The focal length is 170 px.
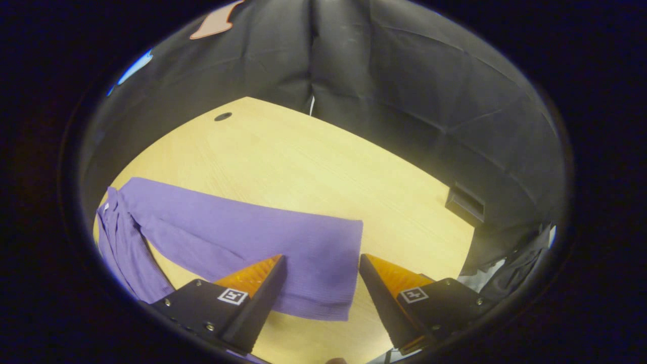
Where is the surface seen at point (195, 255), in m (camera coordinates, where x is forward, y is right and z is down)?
(0.124, -0.147, 0.090)

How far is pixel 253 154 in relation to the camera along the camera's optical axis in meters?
0.238

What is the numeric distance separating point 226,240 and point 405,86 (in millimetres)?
577

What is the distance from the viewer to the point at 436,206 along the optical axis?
0.655 ft

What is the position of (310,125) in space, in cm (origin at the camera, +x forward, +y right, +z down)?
(30.1, -2.8, -13.7)

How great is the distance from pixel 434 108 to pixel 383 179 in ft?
1.197

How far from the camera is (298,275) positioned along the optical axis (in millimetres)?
132

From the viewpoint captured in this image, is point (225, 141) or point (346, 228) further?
point (225, 141)

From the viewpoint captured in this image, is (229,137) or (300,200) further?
(229,137)

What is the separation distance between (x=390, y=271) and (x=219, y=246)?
0.172 metres

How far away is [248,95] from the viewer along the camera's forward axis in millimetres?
447

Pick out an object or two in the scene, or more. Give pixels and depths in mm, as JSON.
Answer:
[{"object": "light wooden table", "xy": [303, 157], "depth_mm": 240}, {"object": "purple garment", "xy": [237, 238], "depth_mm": 152}]

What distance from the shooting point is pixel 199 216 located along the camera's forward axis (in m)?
0.161

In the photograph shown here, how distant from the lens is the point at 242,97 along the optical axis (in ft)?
1.468

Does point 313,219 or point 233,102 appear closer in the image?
point 313,219

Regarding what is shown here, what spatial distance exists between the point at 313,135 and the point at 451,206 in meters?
0.268

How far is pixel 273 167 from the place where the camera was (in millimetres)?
223

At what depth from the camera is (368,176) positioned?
0.746ft
